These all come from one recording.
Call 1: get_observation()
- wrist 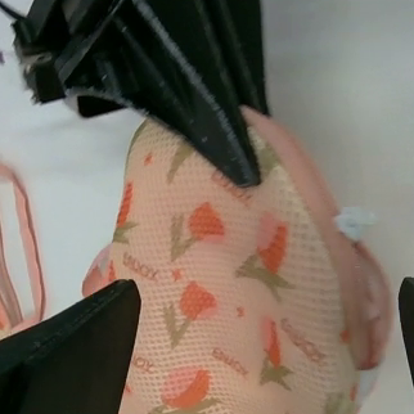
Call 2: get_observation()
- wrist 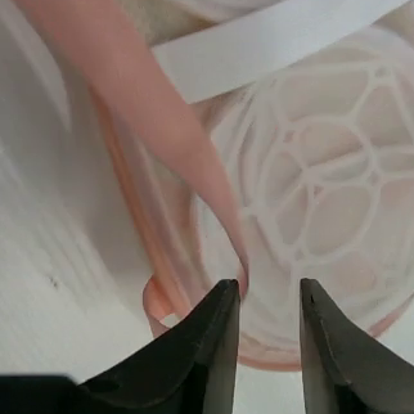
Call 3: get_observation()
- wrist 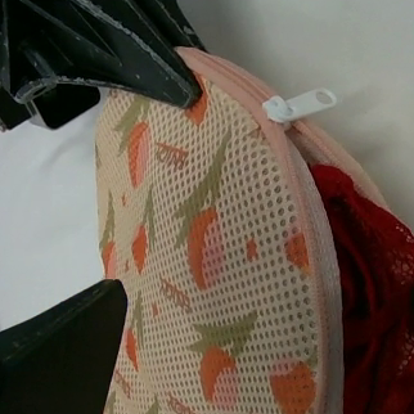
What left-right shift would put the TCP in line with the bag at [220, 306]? left 1.5 centimeters
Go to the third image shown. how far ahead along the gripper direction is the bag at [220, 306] roughly 0.7 centimeters
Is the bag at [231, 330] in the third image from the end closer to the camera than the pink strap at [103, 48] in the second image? no
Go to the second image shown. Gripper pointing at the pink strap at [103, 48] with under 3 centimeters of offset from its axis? no
